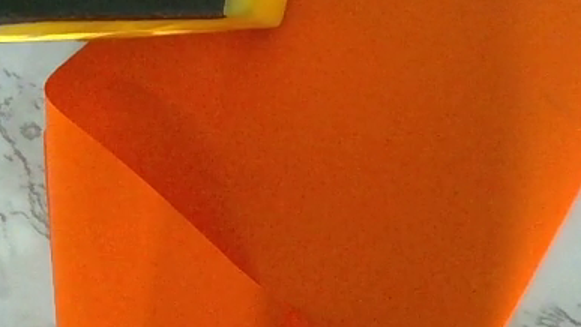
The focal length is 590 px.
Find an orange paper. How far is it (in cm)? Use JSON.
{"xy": [329, 195], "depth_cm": 10.3}
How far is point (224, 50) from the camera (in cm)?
11.7
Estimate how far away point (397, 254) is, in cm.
9.7
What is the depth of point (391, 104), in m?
0.104
